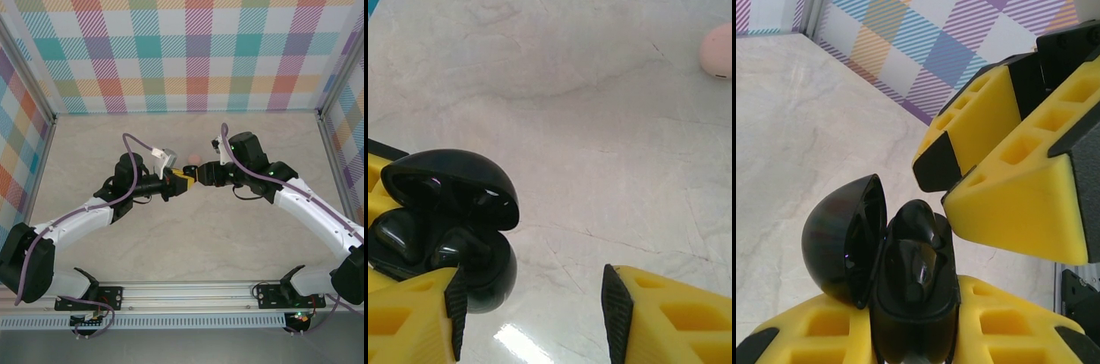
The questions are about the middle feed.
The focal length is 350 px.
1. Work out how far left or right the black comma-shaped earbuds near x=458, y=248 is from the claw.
left 2.2 cm
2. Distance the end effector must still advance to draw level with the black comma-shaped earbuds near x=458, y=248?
0.9 cm
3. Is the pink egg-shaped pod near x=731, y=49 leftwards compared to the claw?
nope
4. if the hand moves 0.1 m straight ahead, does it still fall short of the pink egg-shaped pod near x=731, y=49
yep
